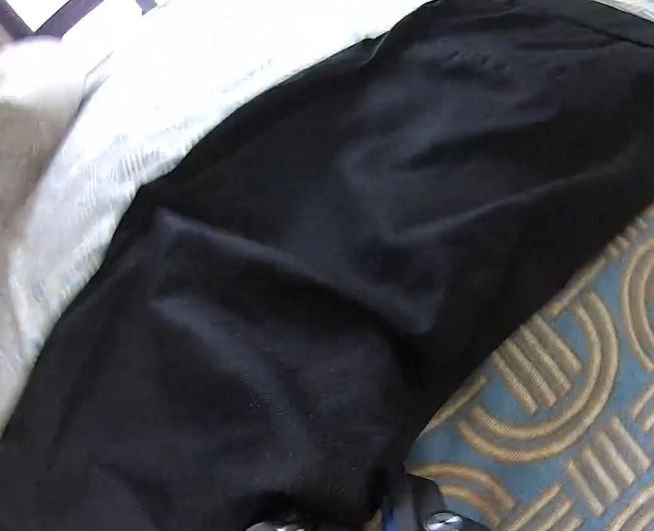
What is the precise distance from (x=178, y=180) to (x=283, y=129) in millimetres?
71

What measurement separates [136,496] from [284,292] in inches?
4.96

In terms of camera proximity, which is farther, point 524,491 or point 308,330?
point 308,330

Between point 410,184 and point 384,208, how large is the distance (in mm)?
17

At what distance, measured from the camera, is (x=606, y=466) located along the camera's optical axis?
102mm

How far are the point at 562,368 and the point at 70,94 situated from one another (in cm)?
101.6

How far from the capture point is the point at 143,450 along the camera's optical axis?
0.167 m

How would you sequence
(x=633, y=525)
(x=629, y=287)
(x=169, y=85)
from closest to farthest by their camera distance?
(x=633, y=525)
(x=629, y=287)
(x=169, y=85)

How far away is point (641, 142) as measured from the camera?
0.148 metres

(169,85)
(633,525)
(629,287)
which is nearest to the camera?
(633,525)

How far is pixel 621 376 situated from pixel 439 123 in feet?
0.470

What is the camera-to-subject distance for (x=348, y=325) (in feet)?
0.504

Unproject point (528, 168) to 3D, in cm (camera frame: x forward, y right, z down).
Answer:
(16.1, 8.9, -4.7)

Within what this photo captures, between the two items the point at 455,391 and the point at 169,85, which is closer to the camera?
the point at 455,391

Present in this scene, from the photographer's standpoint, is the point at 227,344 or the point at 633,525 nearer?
the point at 633,525

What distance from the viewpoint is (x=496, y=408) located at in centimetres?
13.3

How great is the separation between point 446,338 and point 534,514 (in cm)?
7.4

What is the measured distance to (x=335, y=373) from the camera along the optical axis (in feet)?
0.466

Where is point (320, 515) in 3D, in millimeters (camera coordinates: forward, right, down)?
(86, -3, 61)

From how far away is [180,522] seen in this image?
141mm

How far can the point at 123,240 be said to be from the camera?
237 mm

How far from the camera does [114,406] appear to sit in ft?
0.618

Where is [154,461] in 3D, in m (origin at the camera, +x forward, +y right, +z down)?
(0.161, -0.085, 0.088)
